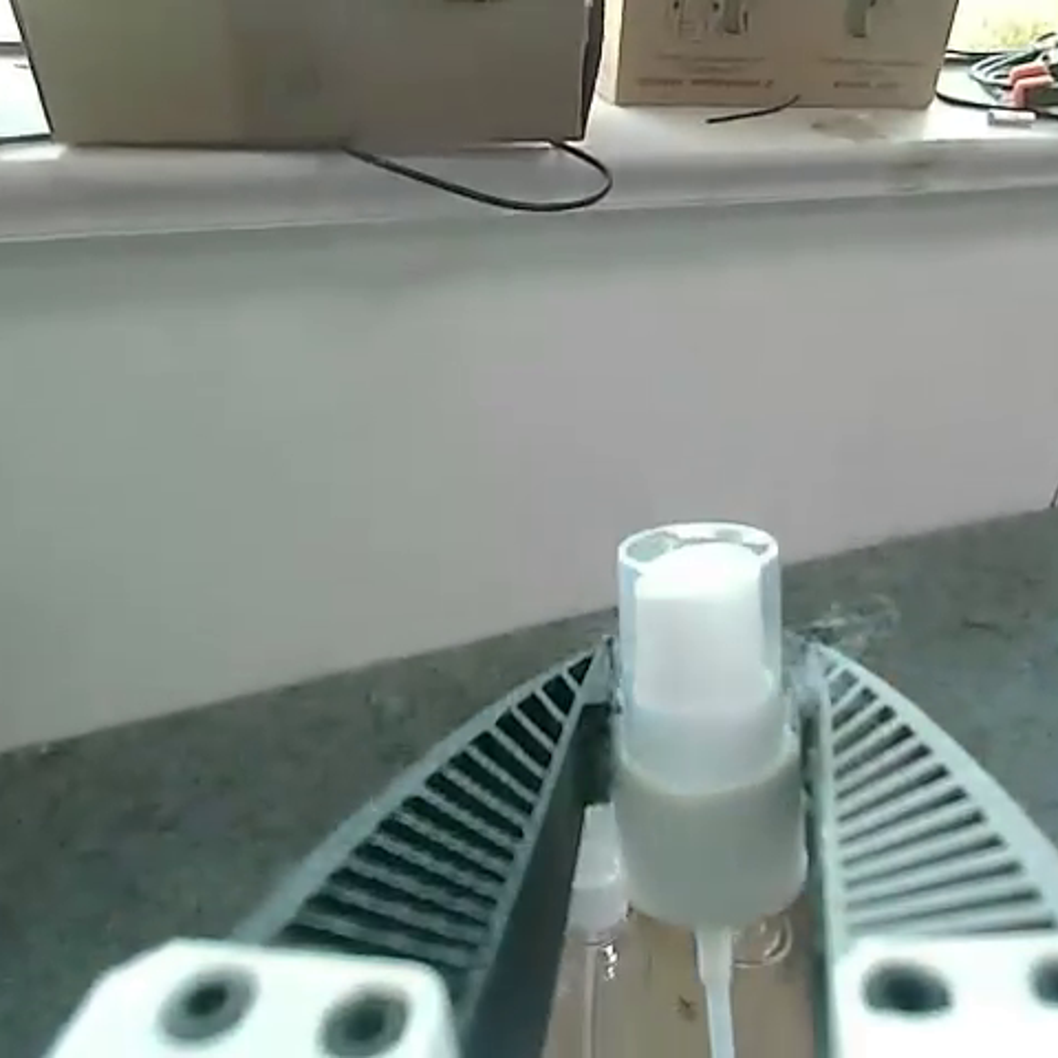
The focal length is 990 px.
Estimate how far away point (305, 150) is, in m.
0.365
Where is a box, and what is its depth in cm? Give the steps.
Location: (378, 76)
Endpoints: (36, 76), (591, 76)
Size in pixels = 591 − 36 = 555 px
True size ≈ 18.6 cm
Depth = focal length × true size ÷ size in pixels = 990 × 18.6 ÷ 555 = 33.2 cm
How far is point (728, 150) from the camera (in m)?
0.456
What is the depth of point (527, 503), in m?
0.527
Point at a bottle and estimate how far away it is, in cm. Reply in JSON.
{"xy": [602, 970], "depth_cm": 39.1}
